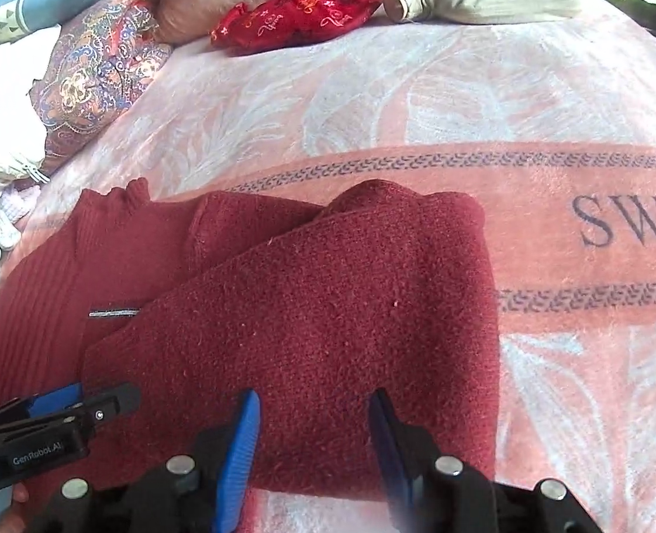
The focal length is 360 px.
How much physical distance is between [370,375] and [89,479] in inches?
8.45

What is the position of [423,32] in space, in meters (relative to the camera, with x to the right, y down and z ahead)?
(0.119, -0.294, 0.364)

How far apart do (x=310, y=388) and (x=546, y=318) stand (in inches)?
5.00

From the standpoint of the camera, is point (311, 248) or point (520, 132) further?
point (520, 132)

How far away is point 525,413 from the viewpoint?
14.1 cm

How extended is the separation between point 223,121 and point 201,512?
0.40m

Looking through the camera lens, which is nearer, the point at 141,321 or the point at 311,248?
the point at 311,248

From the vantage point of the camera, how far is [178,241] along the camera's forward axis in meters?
0.26

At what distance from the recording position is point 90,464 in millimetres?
183

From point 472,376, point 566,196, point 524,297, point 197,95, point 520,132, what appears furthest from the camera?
point 197,95

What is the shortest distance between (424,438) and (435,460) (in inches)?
0.40

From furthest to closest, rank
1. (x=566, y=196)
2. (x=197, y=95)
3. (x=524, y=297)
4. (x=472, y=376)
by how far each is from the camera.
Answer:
1. (x=197, y=95)
2. (x=566, y=196)
3. (x=524, y=297)
4. (x=472, y=376)

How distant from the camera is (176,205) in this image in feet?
0.93

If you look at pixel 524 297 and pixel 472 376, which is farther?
pixel 524 297

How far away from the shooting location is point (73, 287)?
28.9cm

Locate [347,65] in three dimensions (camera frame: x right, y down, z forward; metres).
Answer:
(0.024, -0.228, 0.357)

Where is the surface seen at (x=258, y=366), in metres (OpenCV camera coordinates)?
(-0.032, 0.046, 0.160)

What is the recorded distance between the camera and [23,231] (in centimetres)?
46.6

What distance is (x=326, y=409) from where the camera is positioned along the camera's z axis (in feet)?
0.46

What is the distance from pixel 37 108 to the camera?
391 millimetres

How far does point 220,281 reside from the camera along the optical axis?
0.634 feet

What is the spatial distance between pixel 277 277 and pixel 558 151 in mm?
220

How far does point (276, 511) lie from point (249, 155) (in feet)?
0.93
